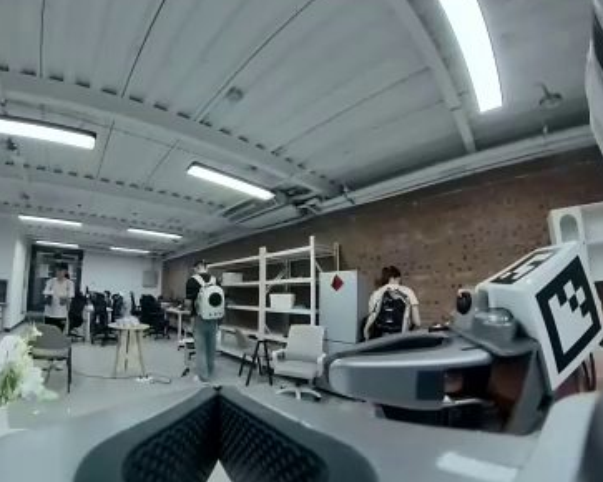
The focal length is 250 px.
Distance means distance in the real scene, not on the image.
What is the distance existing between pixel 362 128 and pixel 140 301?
4994 millimetres

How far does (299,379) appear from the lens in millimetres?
3147

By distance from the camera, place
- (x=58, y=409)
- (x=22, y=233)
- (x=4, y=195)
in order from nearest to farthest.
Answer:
(x=58, y=409) < (x=4, y=195) < (x=22, y=233)

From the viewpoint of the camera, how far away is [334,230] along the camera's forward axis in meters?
4.101

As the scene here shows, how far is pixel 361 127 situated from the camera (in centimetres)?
270.4

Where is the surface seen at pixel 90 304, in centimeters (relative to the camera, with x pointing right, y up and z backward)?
(-433.3, -133.2, -384.6)

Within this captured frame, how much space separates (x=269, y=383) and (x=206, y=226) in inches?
138.78

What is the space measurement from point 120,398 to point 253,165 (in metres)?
3.119

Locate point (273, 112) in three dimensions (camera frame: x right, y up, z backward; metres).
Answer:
(-0.218, 1.269, -2.364)

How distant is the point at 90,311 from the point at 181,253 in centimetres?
244.2

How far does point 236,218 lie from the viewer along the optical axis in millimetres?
4547

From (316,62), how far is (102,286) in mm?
5438

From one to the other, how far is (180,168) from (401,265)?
3210 millimetres

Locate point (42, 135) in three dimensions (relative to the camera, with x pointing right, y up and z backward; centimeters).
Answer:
(-210.7, 102.2, -131.1)

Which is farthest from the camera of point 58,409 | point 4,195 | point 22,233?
point 22,233

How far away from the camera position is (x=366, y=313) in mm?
3217

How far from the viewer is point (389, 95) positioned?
2.255m

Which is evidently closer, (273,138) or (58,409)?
(58,409)

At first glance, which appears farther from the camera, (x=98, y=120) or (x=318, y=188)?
(x=318, y=188)

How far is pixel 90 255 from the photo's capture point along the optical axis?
401.9 cm

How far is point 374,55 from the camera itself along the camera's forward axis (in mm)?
1812

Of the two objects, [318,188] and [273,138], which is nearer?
[273,138]

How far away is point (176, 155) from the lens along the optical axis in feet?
9.045
